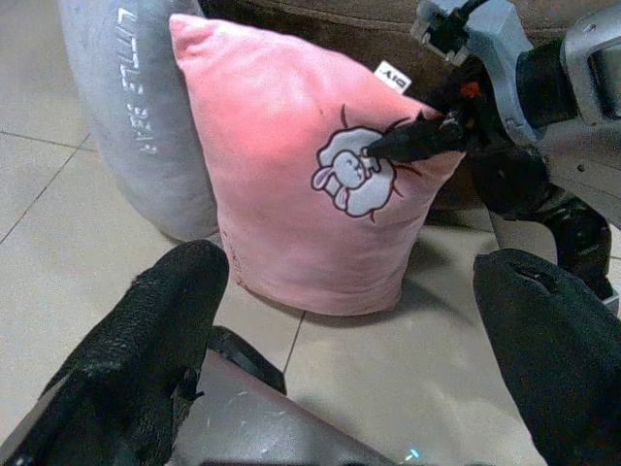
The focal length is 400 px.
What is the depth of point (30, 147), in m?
0.825
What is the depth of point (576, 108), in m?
0.232
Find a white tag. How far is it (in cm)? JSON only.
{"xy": [389, 75], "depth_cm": 31.7}
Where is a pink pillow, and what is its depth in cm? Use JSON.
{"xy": [320, 220], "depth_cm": 40.0}
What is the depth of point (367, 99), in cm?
32.0
